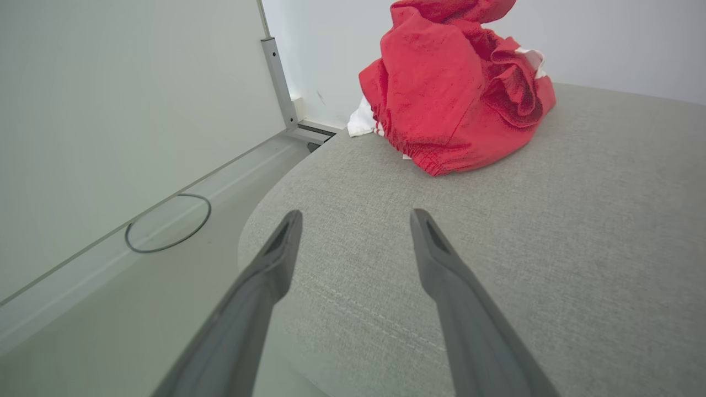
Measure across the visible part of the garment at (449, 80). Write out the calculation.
Real size ≈ 16.2 cm
Edge pixels: (371, 107), (536, 51)
Size in pixels = √((536 − 371)² + (107 − 51)²) = 174 px
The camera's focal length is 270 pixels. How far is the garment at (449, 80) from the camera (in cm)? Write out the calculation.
Distance = focal length × real size / size in pixels = 270 × 16.2 / 174 = 25.1 cm
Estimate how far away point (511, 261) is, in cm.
19.8
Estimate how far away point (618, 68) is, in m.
0.508
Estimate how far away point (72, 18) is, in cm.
47.0
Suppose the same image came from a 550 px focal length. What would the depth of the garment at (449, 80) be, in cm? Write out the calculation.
Distance = focal length × real size / size in pixels = 550 × 16.2 / 174 = 51.2 cm
